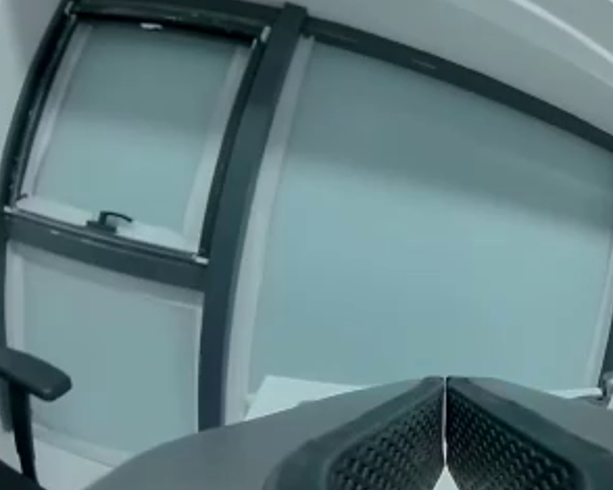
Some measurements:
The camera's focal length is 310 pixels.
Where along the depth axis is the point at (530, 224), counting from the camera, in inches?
40.8 in
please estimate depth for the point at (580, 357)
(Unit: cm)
105.8 cm
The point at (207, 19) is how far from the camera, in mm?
1001 mm
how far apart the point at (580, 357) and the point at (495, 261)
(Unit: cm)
72.6 cm
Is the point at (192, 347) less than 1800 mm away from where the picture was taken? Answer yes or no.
yes
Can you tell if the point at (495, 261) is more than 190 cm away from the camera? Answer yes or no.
no
